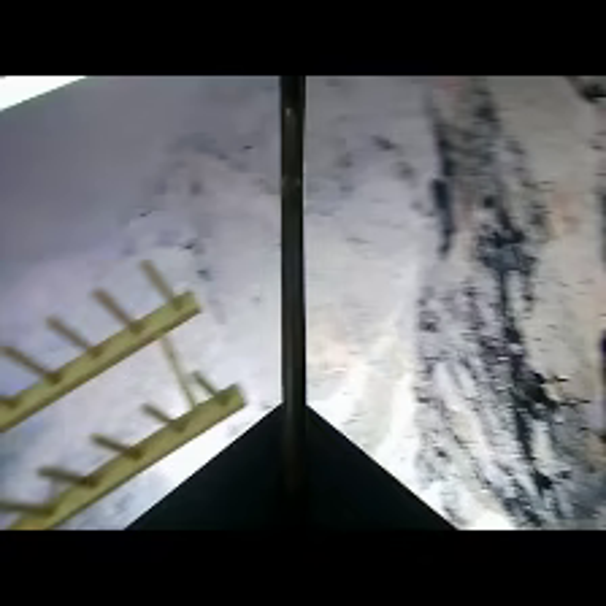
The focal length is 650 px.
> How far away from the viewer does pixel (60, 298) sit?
64.7 centimetres
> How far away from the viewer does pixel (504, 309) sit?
57.5 centimetres
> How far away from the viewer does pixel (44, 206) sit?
69.2 centimetres
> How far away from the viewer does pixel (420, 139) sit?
65.4 centimetres
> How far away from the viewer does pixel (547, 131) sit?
63.7 centimetres
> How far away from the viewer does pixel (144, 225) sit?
66.1 centimetres
